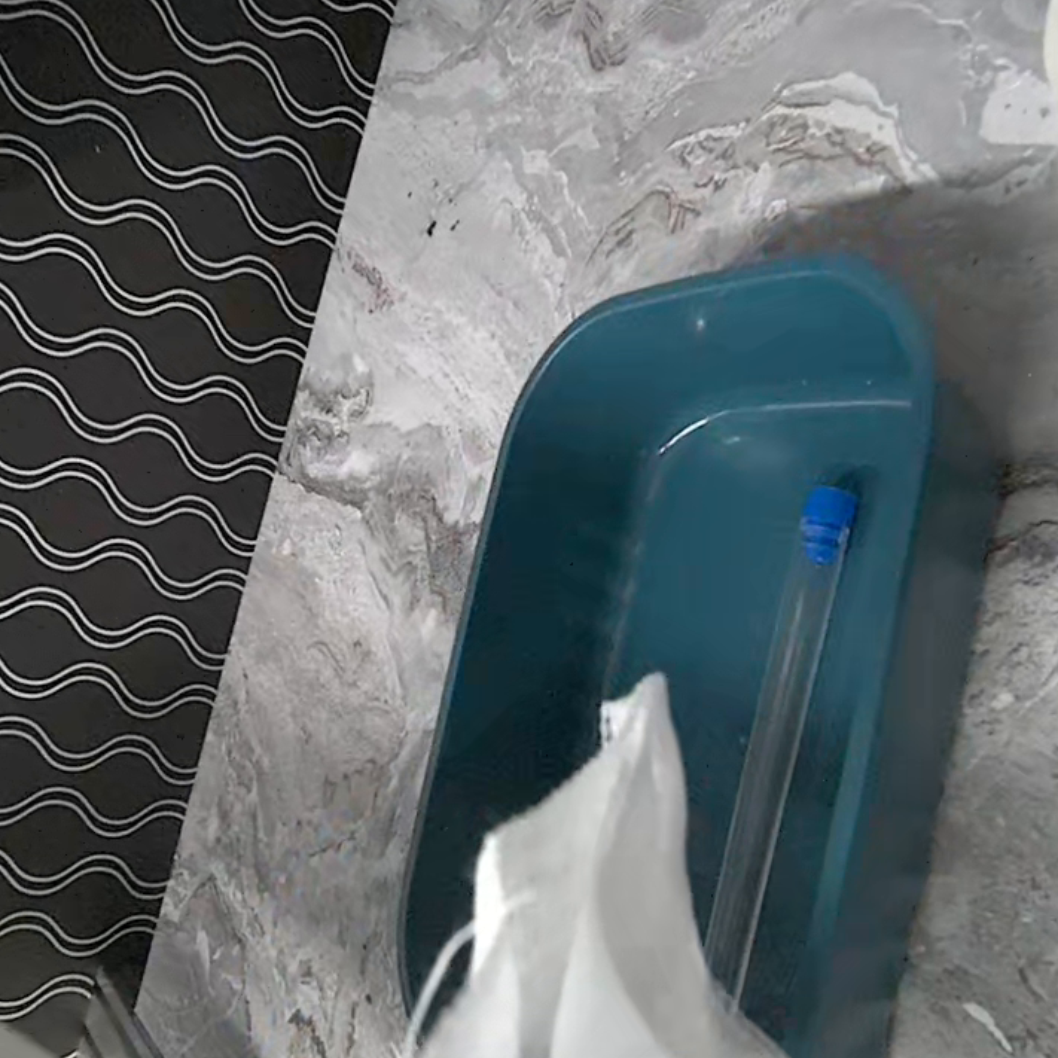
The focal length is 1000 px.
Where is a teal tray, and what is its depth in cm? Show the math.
Position in the image: (723, 392)
Opposite edges: (467, 607), (955, 712)
Span in pixels = sqrt((955 - 467)^2 + (712 - 607)^2) = 499 px
True span ≈ 16.4 cm
Depth = focal length * true span / span in pixels = 1000 * 16.4 / 499 = 32.9 cm
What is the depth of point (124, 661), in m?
0.69
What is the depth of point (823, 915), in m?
0.23
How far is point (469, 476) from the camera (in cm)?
48.7
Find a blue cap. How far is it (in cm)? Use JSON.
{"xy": [832, 509], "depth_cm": 30.8}
